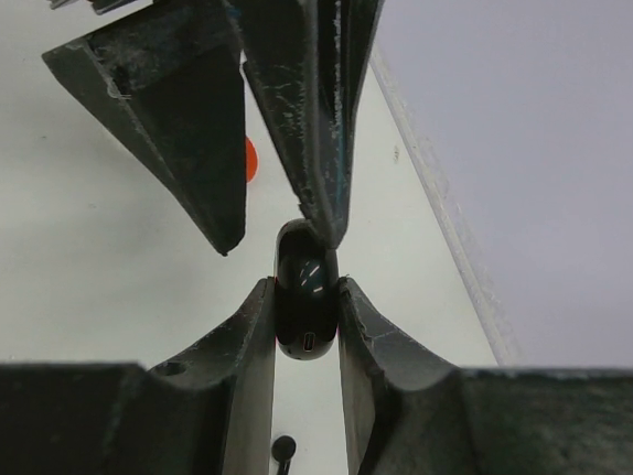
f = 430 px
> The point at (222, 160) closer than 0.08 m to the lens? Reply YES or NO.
NO
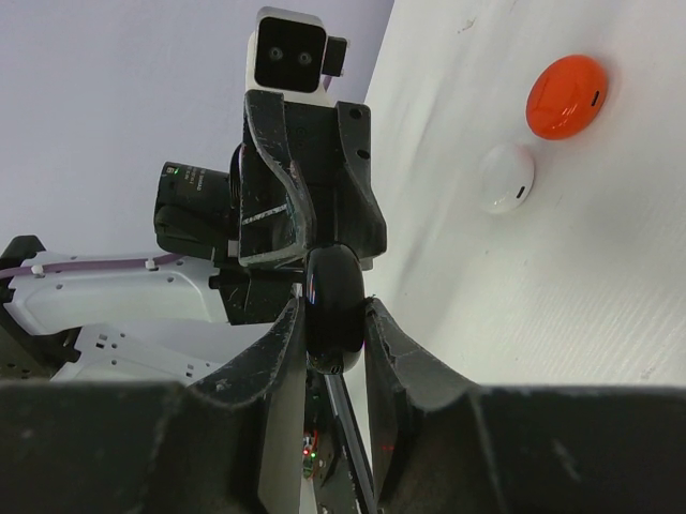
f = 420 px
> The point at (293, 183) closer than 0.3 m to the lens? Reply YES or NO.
YES
